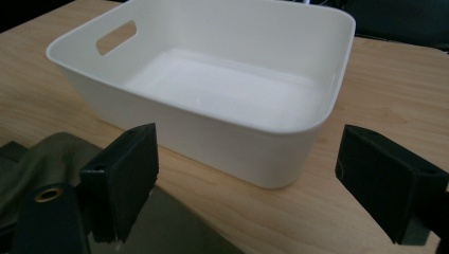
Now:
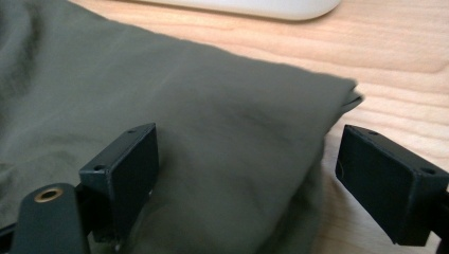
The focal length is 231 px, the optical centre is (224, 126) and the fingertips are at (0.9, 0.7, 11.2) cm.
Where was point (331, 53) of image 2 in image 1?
[285, 224]
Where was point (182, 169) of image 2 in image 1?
out of view
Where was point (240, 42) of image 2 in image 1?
[220, 201]
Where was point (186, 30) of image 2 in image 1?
[181, 177]
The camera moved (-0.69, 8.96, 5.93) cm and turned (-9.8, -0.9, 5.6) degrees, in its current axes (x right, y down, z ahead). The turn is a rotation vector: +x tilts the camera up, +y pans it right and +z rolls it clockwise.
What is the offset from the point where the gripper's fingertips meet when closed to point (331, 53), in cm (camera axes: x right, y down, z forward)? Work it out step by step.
Match in image 1: (285, 224)
Lens distortion: small
Without the rotation = (285, 224) rotated by (9.8, 0.9, -5.6) degrees = (293, 174)
Disparity in y = 174 - 53 = 121 px
Pixels from centre = 174 - 126 = 48 px
Depth = (focal length * move down - pixels from centre * move ahead) / disparity = (231 * 8.96 - 48 * 5.93) / 121 = (2069.76 - 284.64) / 121 = 1785.12 / 121 = 14.8 cm
Right of the camera = (x - centre x) * depth / focal length = (331 - 224) * 14.8 / 231 = 6.9 cm
Down from the camera = (y - centre y) * depth / focal length = (53 - 126) * 14.8 / 231 = -4.7 cm
Offset = (right, down, depth) - fingertips = (6.9, -4.7, 14.8) - (0.9, 0.7, 11.2) = (6.0, -5.4, 3.6) cm
Between the fingers? no
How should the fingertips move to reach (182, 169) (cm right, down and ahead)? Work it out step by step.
Match in image 1: out of view, so can't triangulate
Depth ≈ 10.1 cm
Right of the camera = (x - centre x) * depth / focal length = (182 - 224) * 10.1 / 231 = -1.8 cm
Down from the camera = (y - centre y) * depth / focal length = (169 - 126) * 10.1 / 231 = 1.9 cm
Offset = (right, down, depth) - fingertips = (-1.8, 1.9, 10.1) - (0.9, 0.7, 11.2) = (-2.7, 1.2, -1.1) cm
Between the fingers? maybe
